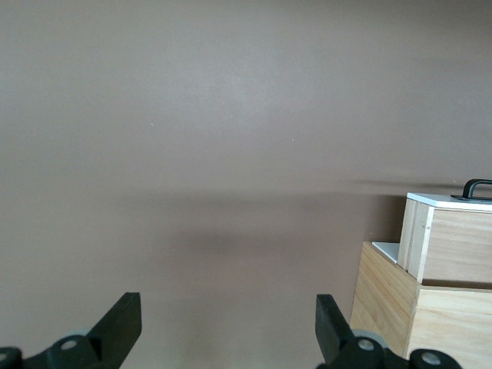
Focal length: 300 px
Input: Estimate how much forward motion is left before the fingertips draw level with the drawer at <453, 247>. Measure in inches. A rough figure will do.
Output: Roughly 12 in.
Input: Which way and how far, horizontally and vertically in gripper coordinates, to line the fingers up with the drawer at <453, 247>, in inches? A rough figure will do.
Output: It's 13 in to the right and 2 in down.
